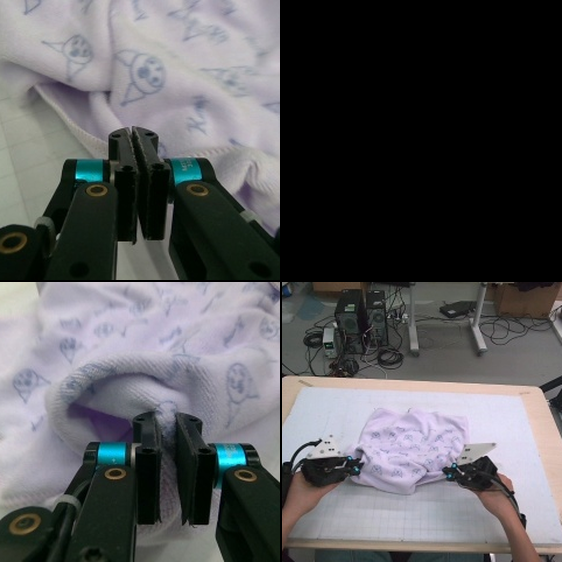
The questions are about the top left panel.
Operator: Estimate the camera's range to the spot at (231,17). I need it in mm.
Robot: approximately 263 millimetres
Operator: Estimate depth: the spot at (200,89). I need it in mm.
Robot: approximately 173 millimetres
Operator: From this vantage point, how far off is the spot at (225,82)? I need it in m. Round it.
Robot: approximately 0.22 metres
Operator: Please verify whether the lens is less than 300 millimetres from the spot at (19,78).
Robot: yes
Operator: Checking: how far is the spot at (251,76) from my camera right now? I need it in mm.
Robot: approximately 227 millimetres
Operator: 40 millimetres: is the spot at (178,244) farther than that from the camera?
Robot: yes
